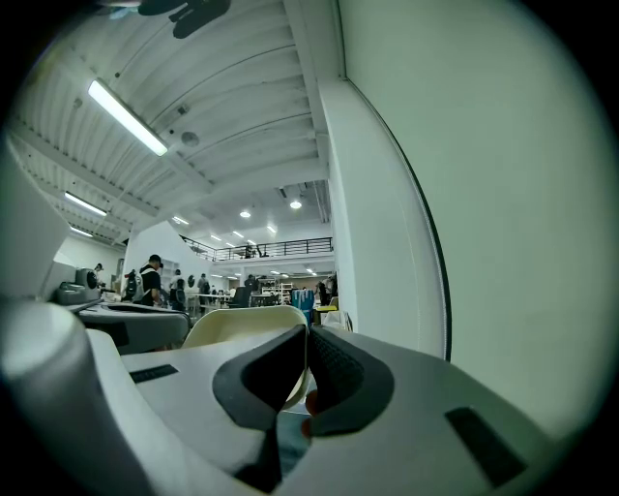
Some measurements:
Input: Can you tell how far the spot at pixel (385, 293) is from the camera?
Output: 0.32 meters.
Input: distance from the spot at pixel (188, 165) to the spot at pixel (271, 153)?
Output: 1.31 meters.
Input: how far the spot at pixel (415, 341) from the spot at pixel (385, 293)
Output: 0.15 meters.
